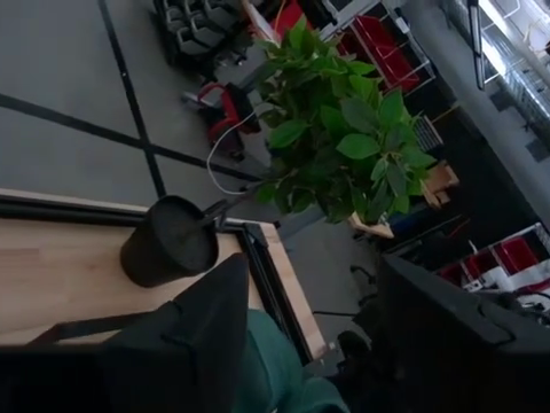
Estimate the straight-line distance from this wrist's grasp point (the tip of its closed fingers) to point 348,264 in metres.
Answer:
3.843

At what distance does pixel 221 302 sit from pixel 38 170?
5.932 ft

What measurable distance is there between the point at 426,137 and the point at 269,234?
4.329 m

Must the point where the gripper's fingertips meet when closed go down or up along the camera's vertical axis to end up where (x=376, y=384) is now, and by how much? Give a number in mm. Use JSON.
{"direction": "down", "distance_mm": 180}

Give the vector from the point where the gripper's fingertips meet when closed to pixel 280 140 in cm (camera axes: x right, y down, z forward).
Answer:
(-0.6, -8.8, 27.6)

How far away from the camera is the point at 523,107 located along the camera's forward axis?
166.04 inches

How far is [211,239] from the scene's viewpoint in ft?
1.885

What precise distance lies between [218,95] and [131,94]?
73.9 cm

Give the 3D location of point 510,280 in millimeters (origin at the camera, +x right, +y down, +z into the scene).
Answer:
(1301, 408, 2012)

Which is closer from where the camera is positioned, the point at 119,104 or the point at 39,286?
the point at 39,286

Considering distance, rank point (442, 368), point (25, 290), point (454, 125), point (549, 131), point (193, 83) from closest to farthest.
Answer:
point (442, 368)
point (25, 290)
point (193, 83)
point (549, 131)
point (454, 125)

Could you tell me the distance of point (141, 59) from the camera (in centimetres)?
275.3

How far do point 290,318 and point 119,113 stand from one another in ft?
6.212

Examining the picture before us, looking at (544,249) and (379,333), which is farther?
(544,249)

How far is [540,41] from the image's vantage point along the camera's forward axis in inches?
143.55

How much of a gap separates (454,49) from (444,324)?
5.517 metres

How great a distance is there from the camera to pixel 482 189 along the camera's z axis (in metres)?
4.165

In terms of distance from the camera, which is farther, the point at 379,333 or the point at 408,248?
the point at 408,248

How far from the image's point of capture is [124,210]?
1.852ft

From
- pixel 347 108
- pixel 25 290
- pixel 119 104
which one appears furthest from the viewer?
pixel 119 104

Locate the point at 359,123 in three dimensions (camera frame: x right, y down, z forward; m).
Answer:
(0.078, -0.077, 0.344)

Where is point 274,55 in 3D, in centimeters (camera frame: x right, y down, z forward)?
(-0.1, -16.2, 39.8)

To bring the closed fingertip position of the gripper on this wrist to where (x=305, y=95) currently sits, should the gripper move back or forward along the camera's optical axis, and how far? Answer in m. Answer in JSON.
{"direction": "forward", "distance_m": 0.287}

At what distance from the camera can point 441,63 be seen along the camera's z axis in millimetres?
4723

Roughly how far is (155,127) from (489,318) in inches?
101.08

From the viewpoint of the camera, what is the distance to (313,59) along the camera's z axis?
1.278ft

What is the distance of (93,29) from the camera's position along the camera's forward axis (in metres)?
2.458
